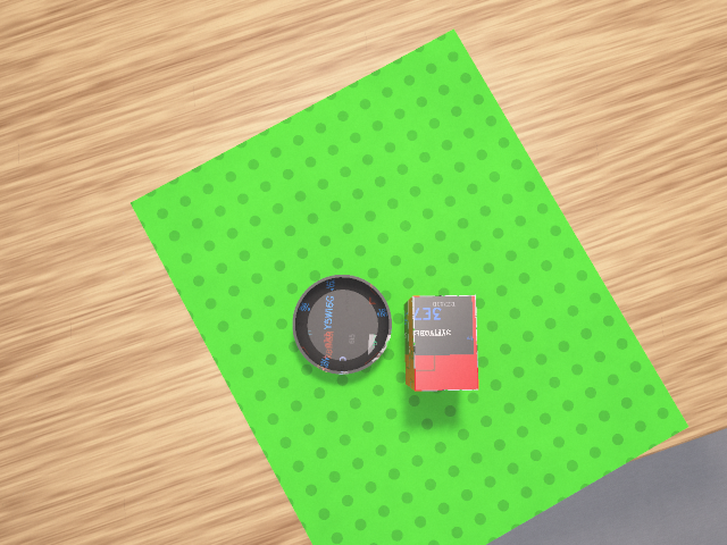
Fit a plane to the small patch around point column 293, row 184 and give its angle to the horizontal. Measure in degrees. 0°
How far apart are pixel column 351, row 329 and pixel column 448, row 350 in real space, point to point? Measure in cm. 13 cm
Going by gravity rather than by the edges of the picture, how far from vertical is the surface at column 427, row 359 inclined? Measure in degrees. 90°
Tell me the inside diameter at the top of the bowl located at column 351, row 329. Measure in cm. 8 cm
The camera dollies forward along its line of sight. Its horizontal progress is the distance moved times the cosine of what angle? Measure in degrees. 84°
